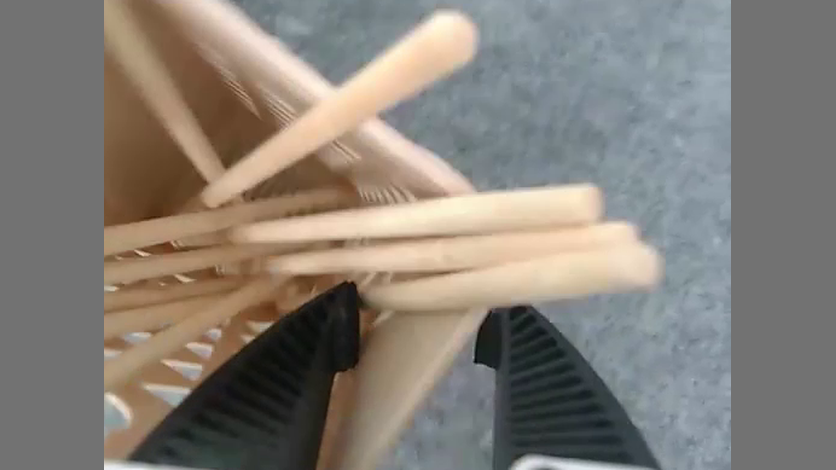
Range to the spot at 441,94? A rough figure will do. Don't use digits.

two hundred fifty-four millimetres

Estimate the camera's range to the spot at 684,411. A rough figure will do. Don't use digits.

two hundred seventy-six millimetres

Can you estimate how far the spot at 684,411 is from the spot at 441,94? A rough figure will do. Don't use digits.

one hundred ninety-six millimetres

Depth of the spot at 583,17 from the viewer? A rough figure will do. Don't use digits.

two hundred seventy millimetres

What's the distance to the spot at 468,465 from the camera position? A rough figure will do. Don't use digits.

two hundred fifty-two millimetres

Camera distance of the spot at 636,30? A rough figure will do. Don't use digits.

two hundred seventy-six millimetres

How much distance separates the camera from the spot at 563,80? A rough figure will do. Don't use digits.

two hundred sixty-seven millimetres

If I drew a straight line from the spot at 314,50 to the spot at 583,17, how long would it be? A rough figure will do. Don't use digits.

one hundred thirty-four millimetres

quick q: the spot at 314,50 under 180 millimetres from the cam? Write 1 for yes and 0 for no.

0

